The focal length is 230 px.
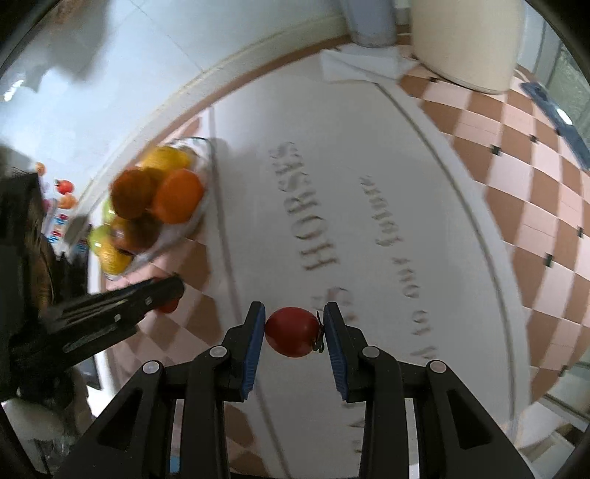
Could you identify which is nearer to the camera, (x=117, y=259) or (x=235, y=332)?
(x=235, y=332)

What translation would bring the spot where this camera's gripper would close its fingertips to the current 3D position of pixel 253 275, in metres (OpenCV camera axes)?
(-0.038, -0.014, 0.078)

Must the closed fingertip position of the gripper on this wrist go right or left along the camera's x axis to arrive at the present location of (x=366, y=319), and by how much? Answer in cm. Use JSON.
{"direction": "right", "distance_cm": 5.6}

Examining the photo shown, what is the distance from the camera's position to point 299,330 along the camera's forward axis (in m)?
0.108

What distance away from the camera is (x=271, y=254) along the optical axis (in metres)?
0.205

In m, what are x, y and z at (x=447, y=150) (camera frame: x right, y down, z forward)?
(0.146, -0.094, 0.164)

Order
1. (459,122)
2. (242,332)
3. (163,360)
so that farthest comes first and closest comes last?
(163,360), (459,122), (242,332)

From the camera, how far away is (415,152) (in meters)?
0.176

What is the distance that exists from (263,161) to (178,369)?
218 millimetres

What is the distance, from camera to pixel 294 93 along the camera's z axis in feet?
0.803

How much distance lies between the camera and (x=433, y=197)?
0.536 ft

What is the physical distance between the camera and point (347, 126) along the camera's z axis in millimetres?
206

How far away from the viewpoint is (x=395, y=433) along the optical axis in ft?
0.123

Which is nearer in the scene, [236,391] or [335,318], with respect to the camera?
[236,391]

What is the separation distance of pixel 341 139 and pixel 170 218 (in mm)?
192

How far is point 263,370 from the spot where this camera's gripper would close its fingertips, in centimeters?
9.4

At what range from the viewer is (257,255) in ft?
0.689

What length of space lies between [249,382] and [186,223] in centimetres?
20.0

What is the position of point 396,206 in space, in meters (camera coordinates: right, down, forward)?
(0.086, -0.036, 0.174)

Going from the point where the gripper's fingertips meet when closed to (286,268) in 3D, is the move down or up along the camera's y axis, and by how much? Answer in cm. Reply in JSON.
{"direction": "up", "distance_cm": 2.1}

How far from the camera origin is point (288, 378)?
0.572 feet

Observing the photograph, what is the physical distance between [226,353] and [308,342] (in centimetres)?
5.1

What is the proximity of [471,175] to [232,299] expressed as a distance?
10.05 inches

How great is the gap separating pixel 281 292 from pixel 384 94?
24.0 cm

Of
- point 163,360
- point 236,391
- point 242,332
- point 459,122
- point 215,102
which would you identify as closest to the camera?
point 236,391

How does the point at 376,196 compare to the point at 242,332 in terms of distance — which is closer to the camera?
the point at 242,332

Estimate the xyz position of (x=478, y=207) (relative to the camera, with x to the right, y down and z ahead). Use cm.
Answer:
(15.9, -3.6, 14.6)
